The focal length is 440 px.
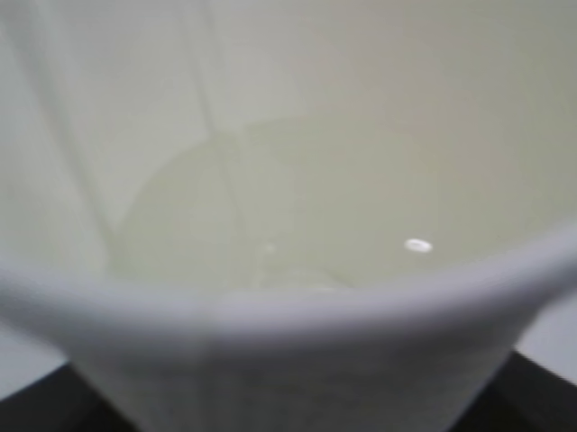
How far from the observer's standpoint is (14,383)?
254 millimetres
